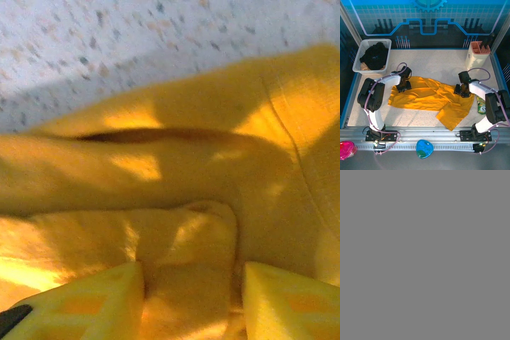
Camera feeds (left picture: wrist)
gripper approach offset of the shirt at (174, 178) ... 1.3 cm.
